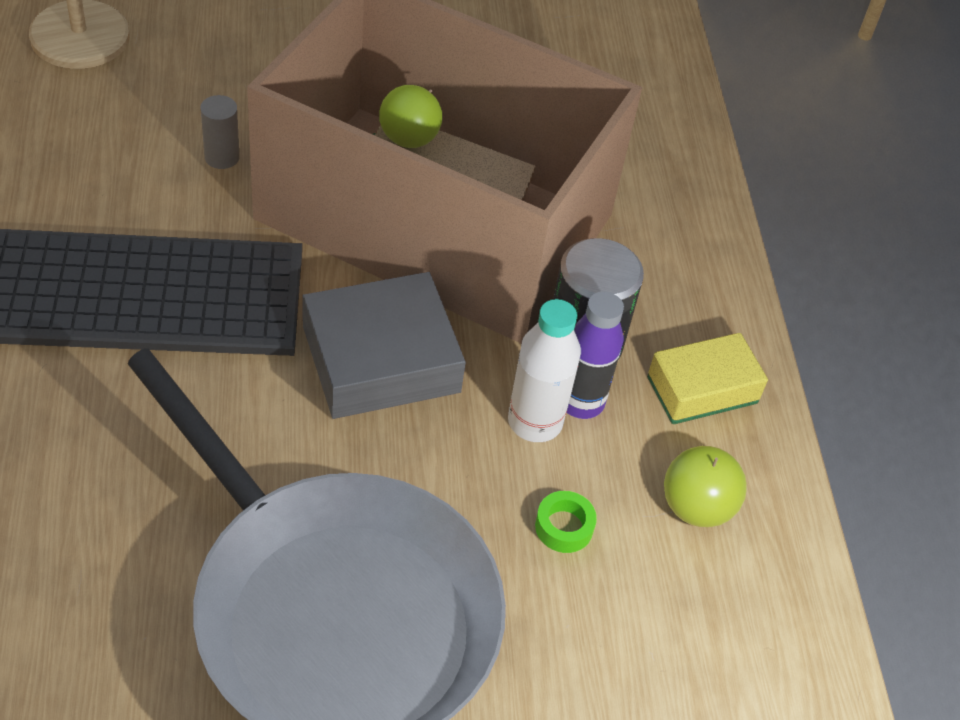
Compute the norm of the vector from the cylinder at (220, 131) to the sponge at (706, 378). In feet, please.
1.7
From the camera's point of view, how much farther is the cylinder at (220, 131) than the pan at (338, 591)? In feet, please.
0.8
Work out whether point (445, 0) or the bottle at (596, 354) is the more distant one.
point (445, 0)
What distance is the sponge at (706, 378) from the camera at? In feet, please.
4.2
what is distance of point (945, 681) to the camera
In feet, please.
6.5
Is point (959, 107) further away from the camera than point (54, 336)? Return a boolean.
true
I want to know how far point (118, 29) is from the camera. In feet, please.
5.0
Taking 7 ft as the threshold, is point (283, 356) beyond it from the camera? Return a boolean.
false
